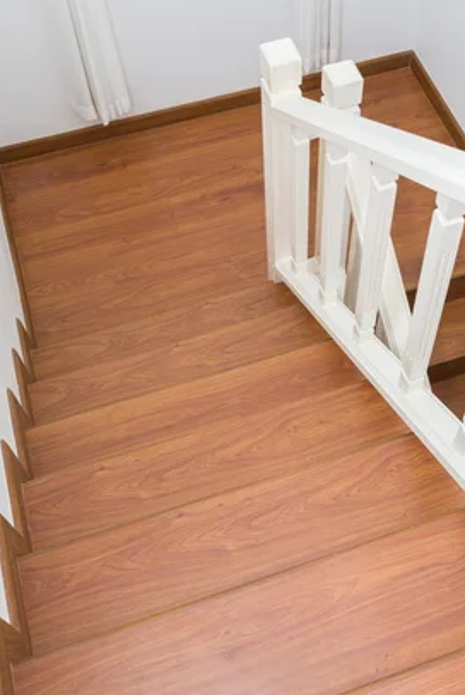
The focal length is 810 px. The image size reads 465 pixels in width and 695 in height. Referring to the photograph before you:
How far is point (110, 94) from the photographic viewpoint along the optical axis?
3141mm

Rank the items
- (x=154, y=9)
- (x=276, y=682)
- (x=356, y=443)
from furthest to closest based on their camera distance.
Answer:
(x=154, y=9) → (x=356, y=443) → (x=276, y=682)

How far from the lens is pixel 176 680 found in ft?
5.33

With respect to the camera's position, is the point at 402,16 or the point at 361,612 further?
the point at 402,16

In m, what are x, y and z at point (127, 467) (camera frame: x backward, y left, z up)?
(-2.09, 0.26, -0.30)

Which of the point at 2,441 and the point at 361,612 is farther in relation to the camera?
the point at 2,441

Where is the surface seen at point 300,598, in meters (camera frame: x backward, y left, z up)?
(-1.67, -0.14, -0.50)

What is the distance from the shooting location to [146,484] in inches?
81.2

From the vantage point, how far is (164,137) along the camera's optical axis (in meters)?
3.39

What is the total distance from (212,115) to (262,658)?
7.96ft

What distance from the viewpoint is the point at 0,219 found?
2.99m

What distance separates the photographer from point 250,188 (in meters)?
3.23

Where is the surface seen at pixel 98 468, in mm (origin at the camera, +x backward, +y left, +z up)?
(-2096, 337, -304)

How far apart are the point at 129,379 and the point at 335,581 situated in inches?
43.1

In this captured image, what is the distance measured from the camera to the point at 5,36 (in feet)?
9.53

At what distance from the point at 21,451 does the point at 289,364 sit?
0.77 metres

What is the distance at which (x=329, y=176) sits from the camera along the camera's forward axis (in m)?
1.82

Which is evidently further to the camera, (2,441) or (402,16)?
(402,16)

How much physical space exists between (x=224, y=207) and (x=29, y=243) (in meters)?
0.76

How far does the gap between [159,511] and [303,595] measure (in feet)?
1.52

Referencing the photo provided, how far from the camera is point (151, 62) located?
3.19 m

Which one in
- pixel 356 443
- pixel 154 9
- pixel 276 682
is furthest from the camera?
pixel 154 9

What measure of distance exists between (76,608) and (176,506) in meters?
0.32
